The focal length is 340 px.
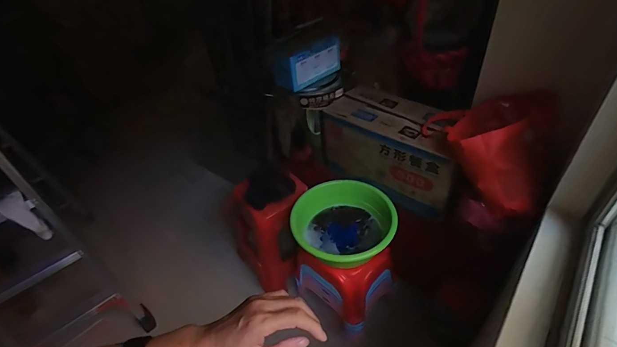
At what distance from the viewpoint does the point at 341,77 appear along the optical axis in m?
1.353

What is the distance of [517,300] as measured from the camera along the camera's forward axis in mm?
661

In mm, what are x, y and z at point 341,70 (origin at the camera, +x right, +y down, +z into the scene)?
(136, -415, 1375)

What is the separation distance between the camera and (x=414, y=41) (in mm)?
1160

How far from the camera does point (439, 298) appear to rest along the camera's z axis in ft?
4.012

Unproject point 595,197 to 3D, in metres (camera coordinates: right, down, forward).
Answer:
(0.612, 0.050, 0.720)

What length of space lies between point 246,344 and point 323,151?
3.470ft

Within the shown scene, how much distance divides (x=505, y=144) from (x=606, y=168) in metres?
0.222

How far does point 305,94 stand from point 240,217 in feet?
2.518

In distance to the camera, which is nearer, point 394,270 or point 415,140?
point 415,140

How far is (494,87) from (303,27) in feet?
2.180

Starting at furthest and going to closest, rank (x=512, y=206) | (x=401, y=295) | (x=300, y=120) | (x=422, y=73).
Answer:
(x=300, y=120) > (x=401, y=295) > (x=422, y=73) > (x=512, y=206)

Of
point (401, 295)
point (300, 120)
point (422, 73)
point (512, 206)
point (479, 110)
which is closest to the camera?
point (512, 206)

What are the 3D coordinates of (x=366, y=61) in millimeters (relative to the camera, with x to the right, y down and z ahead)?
(219, -422, 1286)

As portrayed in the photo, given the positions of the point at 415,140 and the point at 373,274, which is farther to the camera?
the point at 373,274

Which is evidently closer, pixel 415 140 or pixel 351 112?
pixel 415 140

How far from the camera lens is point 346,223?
1.290 meters

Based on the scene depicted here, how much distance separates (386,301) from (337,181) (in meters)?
0.505

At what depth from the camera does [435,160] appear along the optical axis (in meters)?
1.034

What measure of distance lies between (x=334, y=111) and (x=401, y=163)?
12.40 inches

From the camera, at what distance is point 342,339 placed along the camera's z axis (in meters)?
1.286

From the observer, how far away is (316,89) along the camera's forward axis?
1296 millimetres

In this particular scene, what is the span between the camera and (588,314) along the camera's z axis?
0.574 meters
